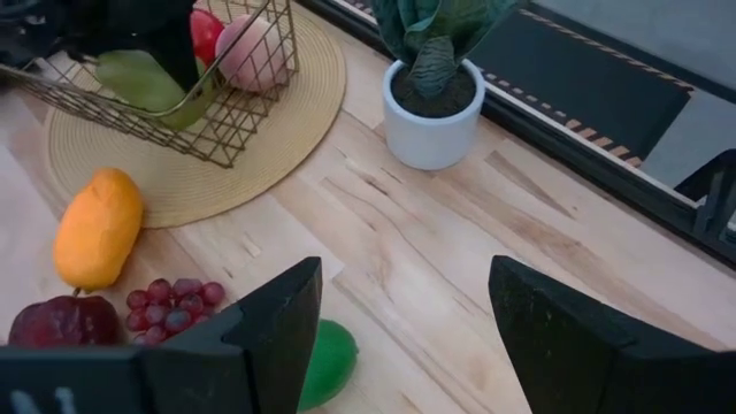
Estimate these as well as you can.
Operator: Is the target, the red apple at (208, 29), left or right of where the fingers are?
Robot: Left
Operator: Could you work out the full three-part move from my fingertips to the pink peach at (247, 58), in centimeters?
Robot: Left 12.9 cm, then up 6.8 cm, then forward 28.6 cm
Operator: Which vertical adjustment, up or down in the camera picture, aims the jaws straight at the red apple at (208, 29)?
Robot: Up
Operator: Report the distance the red apple at (208, 29) lies ahead of the fingertips along the gripper's heading. Use centimeters.
Robot: 37.0 cm
